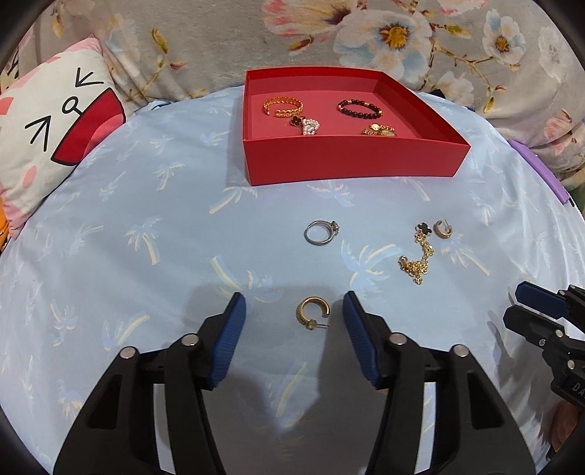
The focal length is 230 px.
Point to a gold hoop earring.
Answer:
(442, 230)

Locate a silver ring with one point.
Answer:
(322, 232)

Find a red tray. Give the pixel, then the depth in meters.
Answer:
(350, 160), 0.187 meters

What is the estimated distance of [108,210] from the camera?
181 mm

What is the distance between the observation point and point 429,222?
0.170 m

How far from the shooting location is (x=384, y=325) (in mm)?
85

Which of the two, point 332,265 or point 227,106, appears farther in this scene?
point 227,106

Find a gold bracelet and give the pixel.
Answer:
(283, 107)

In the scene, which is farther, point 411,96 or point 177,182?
point 411,96

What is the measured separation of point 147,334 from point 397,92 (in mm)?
436

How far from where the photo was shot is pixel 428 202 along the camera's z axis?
0.187 meters

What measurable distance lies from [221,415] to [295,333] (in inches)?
2.46

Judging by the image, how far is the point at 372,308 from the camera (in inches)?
4.90

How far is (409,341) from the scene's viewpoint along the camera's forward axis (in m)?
0.070

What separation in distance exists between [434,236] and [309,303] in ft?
0.393

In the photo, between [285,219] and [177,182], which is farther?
[177,182]

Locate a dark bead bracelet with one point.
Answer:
(359, 109)

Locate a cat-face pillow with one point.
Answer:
[55,135]

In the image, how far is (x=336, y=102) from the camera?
307mm

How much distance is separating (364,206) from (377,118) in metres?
0.195

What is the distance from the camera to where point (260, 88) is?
0.317 metres

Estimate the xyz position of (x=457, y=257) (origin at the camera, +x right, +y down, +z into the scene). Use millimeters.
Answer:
(133, 16, 146)

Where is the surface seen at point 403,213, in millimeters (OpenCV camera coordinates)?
(95, -20, 175)
